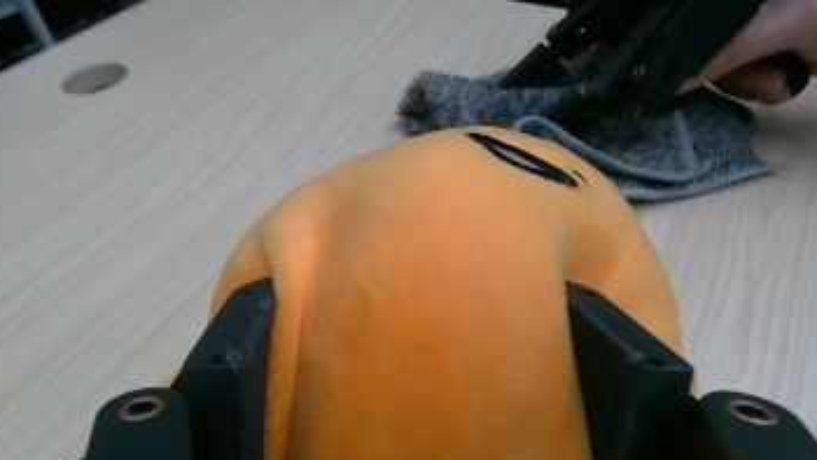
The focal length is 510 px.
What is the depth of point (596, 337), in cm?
8.0
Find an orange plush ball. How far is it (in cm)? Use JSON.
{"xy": [423, 251], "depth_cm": 8.6}
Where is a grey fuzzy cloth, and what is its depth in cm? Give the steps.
Pixel: (678, 152)
Endpoints: (413, 81), (774, 170)
Size in pixels = √((774 - 413)² + (170 - 81)²) = 372 px
Actual size ≈ 19.7 cm
Depth = focal length × actual size / size in pixels = 510 × 19.7 / 372 = 27.0 cm
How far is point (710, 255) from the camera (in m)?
0.233
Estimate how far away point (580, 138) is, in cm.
26.0
